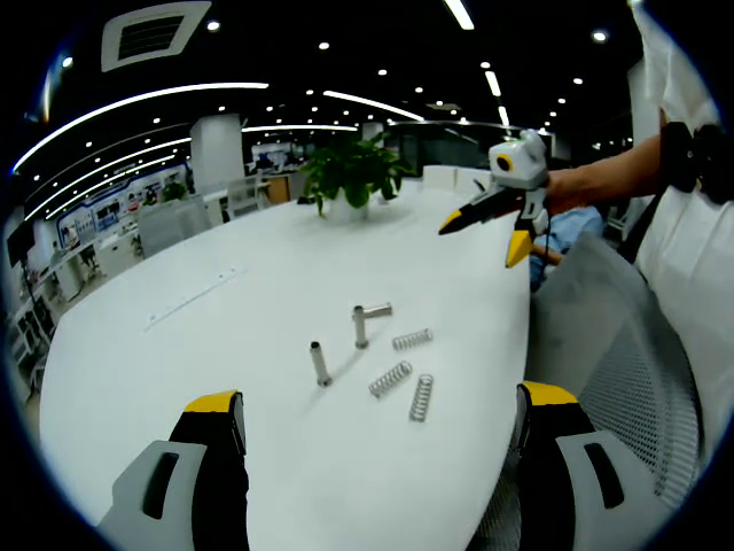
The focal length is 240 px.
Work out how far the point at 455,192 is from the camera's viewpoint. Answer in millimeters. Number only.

1372

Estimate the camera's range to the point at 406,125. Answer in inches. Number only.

201.1

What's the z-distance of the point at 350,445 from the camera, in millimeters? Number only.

187

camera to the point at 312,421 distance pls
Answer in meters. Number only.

0.209

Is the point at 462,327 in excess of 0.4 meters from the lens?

no

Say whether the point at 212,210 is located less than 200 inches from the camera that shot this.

yes

